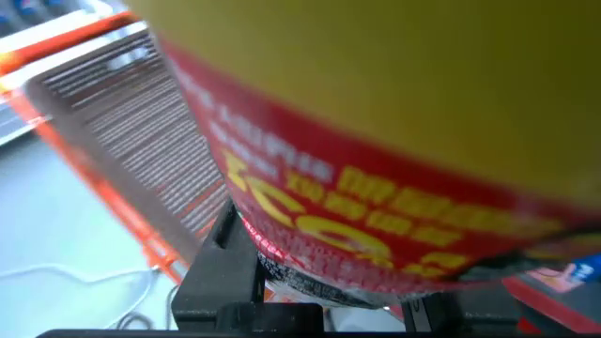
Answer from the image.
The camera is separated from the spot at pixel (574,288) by 24.6 inches.
